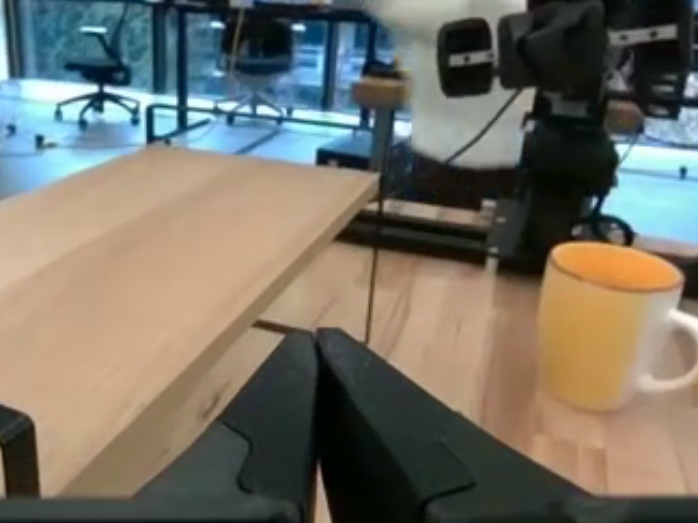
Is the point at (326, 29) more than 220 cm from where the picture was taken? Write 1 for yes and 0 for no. 1
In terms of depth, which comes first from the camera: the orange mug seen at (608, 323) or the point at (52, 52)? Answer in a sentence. Checking the orange mug seen at (608, 323) against the point at (52, 52), the one with less depth is the orange mug seen at (608, 323).
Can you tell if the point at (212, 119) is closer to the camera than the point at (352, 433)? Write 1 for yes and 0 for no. 0
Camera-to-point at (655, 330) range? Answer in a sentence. The photo places the point at (655, 330) at a depth of 50.4 cm.
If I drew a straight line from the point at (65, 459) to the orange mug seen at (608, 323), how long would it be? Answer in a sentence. The point at (65, 459) and the orange mug seen at (608, 323) sit about 39.1 cm from each other.
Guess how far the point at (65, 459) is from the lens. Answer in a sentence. The distance from the camera to the point at (65, 459) comes out to 19.9 cm.
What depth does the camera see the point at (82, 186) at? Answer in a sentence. Seen from the camera, the point at (82, 186) lies at a depth of 44.2 cm.
